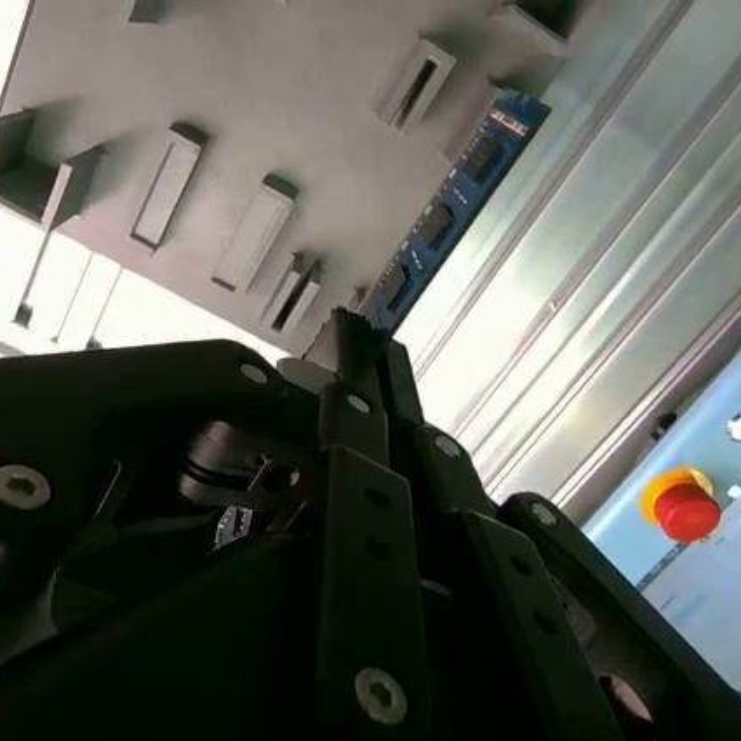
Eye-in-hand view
Sanity check: how long is the ram seen at (454, 193) really? (Unit: m) Return JSON. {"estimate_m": 0.059}
